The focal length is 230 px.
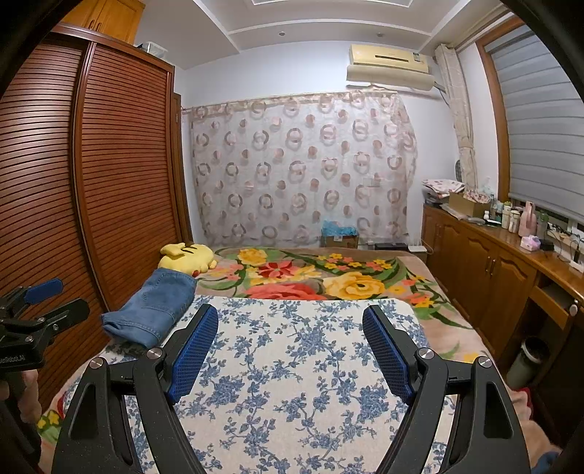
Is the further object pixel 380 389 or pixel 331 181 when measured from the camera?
pixel 331 181

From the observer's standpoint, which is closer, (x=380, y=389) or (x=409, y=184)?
(x=380, y=389)

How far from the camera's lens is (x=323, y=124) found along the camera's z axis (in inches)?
66.00

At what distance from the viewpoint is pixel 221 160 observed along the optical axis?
77.31 inches

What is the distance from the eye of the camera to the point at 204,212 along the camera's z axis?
218.3 cm

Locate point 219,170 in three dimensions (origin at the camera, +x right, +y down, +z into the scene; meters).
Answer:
(-0.642, -0.754, 1.999)

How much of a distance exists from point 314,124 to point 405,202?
1.006m

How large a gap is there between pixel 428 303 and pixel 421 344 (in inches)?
17.47

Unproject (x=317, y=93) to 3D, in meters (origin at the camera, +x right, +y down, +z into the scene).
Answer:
(0.238, -1.295, 1.577)

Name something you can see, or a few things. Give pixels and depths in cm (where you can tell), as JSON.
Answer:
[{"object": "wooden cabinet", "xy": [489, 260]}, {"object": "soft floral blanket", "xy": [329, 277], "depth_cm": 95.6}, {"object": "louvred wardrobe", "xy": [91, 164]}]

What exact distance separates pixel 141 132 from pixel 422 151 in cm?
199.7

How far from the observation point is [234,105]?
68.57 inches

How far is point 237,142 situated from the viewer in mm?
1877

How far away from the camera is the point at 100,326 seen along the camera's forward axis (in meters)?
0.651

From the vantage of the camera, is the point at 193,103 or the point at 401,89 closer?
the point at 401,89

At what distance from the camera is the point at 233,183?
202.8 centimetres

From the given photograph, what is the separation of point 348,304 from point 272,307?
13.4 cm

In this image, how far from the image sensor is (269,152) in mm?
1859
